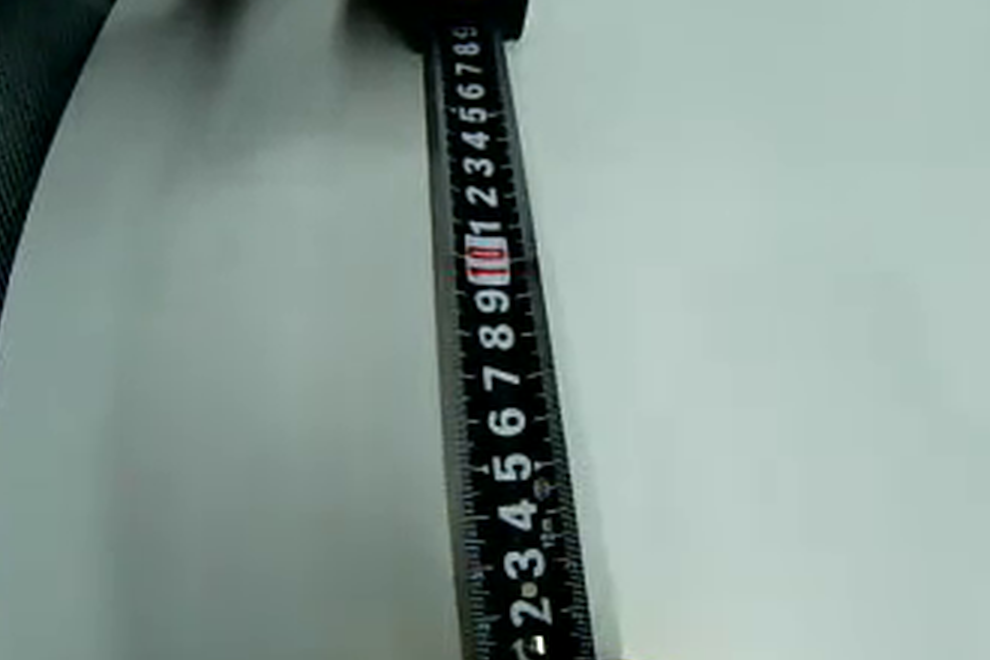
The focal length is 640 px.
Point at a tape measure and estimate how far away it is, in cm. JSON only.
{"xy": [514, 508], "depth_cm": 11.8}
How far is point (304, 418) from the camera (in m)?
0.148
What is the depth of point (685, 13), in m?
0.196
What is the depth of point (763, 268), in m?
0.159
